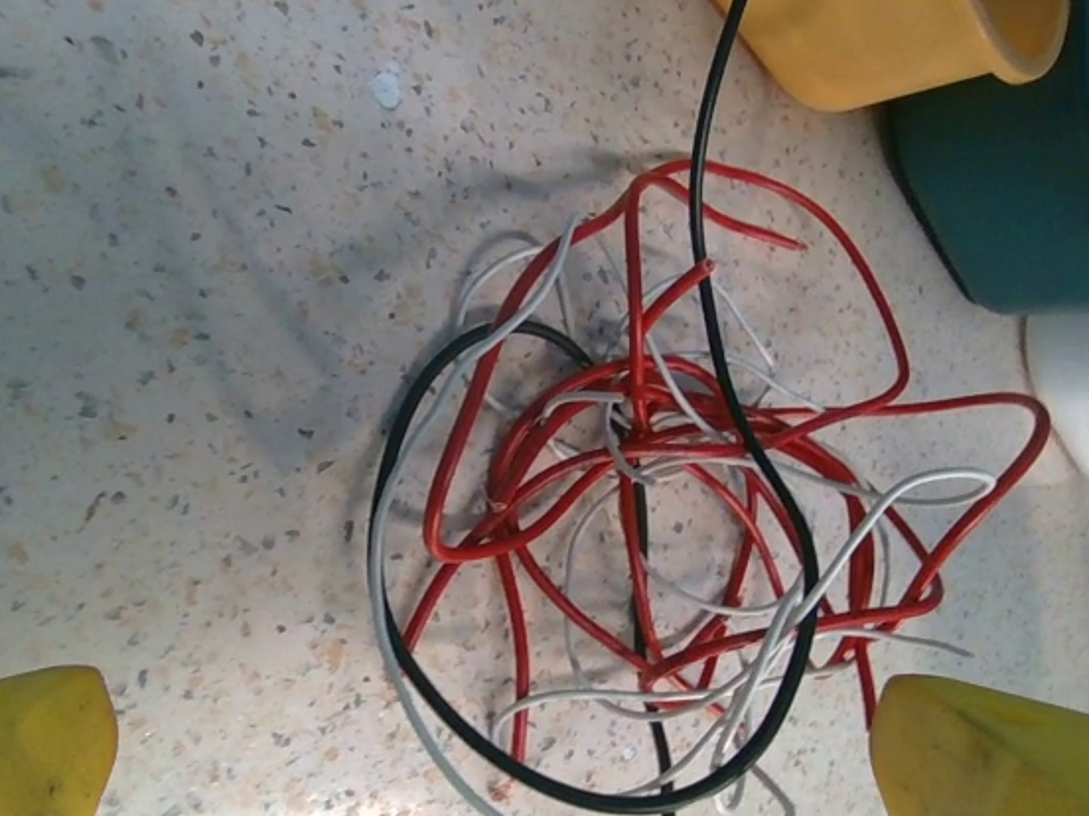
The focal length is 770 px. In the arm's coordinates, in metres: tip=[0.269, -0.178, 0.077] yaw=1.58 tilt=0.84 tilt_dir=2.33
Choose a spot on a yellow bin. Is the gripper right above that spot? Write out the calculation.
Yellow bin: pixel (849, 34)
Spot straight below the gripper: (268, 629)
Error right in the picture ≈ 0.151 m
Error up in the picture ≈ 0.155 m
Picture right, in the arm's axes = (cos(yaw), sin(yaw)) = (cos(1.58), sin(1.58)) = (-0.009, 1.000)
Picture up, in the arm's axes = (-sin(yaw), cos(yaw)) = (-1.000, -0.009)
Move = error right × picture right + error up × picture up = 0.151 × (-0.009, 1.000) + 0.155 × (-1.000, -0.009) = (-0.156, 0.150) m
Goal = tip + move = (0.269, -0.178) + (-0.156, 0.150) = (0.113, -0.028) m
Distance to move = √((-0.156)² + 0.150²) = 0.216 m
Lined up (within 0.02 m)? 0.216 ≥ 0.02, so no
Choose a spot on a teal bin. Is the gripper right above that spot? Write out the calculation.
Teal bin: pixel (999, 166)
Spot straight below the gripper: (268, 629)
Error right in the picture ≈ 0.245 m
Error up in the picture ≈ 0.139 m
Picture right, in the arm's axes = (cos(yaw), sin(yaw)) = (cos(1.58), sin(1.58)) = (-0.009, 1.000)
Picture up, in the arm's axes = (-sin(yaw), cos(yaw)) = (-1.000, -0.009)
Move = error right × picture right + error up × picture up = 0.245 × (-0.009, 1.000) + 0.139 × (-1.000, -0.009) = (-0.141, 0.244) m
Goal = tip + move = (0.269, -0.178) + (-0.141, 0.244) = (0.128, 0.066) m
Distance to move = √((-0.141)² + 0.244²) = 0.282 m
Lined up (within 0.02 m)? 0.282 ≥ 0.02, so no
